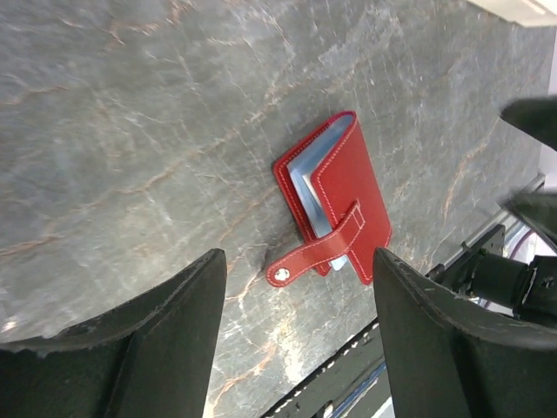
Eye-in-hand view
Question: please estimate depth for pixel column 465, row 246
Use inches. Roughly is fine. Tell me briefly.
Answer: 19 inches, roughly.

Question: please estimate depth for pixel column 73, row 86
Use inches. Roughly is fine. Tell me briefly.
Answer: 7 inches, roughly.

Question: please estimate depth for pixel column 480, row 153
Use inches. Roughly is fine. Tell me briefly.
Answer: 18 inches, roughly.

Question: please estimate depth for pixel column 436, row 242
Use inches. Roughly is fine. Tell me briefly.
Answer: 17 inches, roughly.

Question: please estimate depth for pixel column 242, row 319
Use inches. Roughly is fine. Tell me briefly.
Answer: 10 inches, roughly.

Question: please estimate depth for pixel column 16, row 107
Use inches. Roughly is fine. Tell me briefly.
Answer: 6 inches, roughly.

